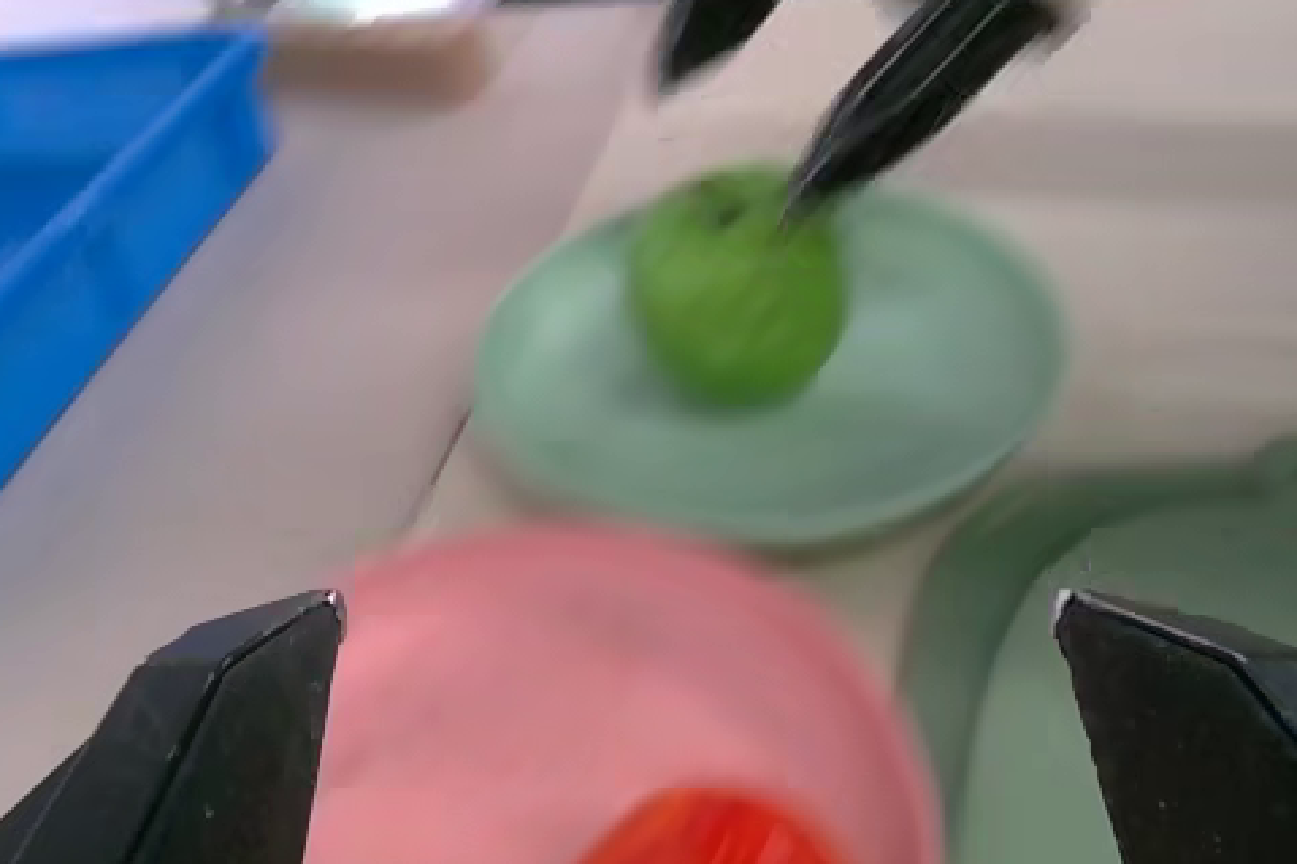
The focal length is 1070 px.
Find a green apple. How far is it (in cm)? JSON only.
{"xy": [737, 288], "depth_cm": 32.4}
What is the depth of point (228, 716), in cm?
7.4
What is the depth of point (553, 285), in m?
0.40
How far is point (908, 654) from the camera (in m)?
0.28
